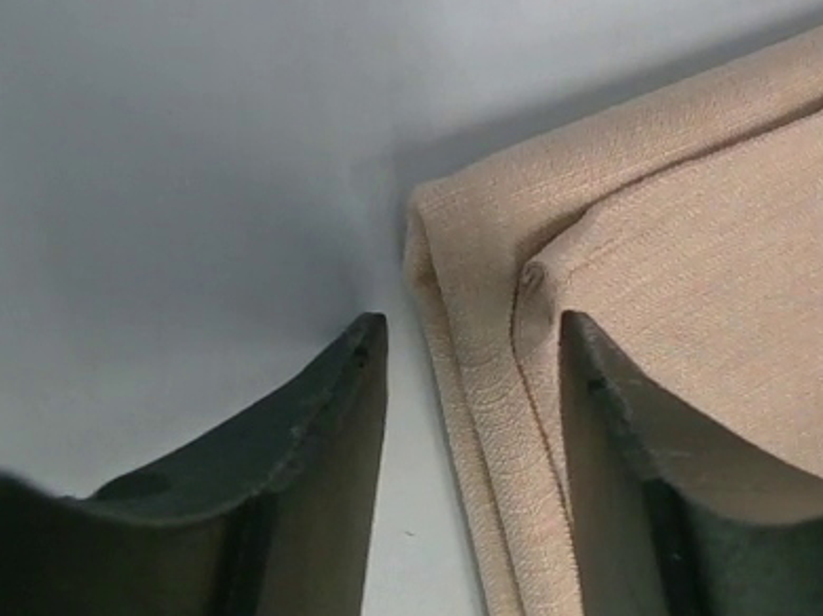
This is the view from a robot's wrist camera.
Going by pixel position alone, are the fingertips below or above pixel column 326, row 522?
Above
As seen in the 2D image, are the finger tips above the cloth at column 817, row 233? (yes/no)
No
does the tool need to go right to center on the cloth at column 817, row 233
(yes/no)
Yes
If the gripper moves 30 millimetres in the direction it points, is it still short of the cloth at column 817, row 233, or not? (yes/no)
Yes
